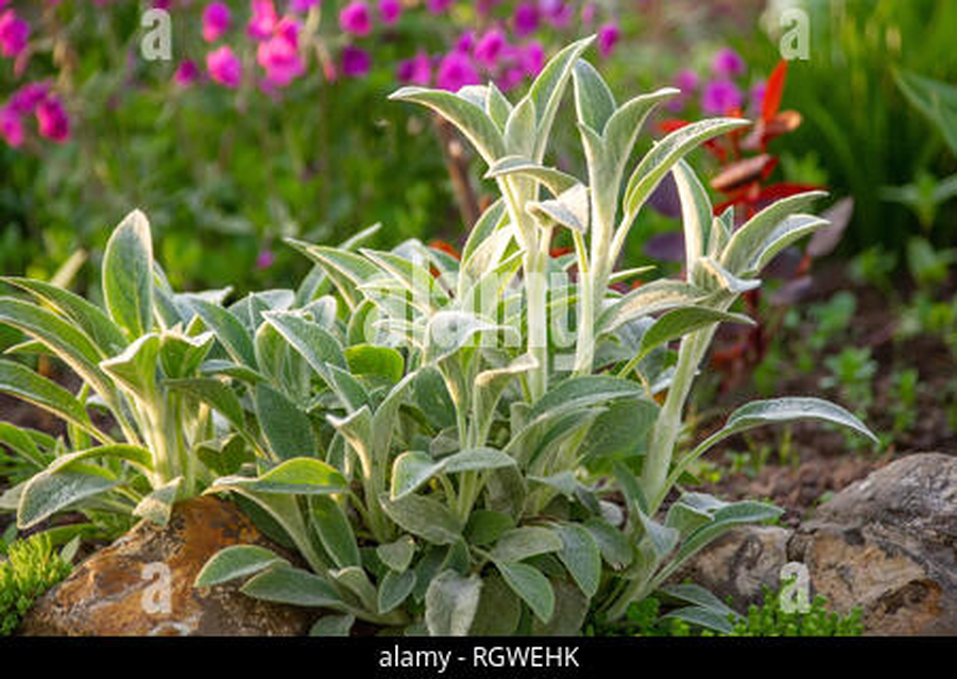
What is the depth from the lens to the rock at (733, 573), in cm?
184.4
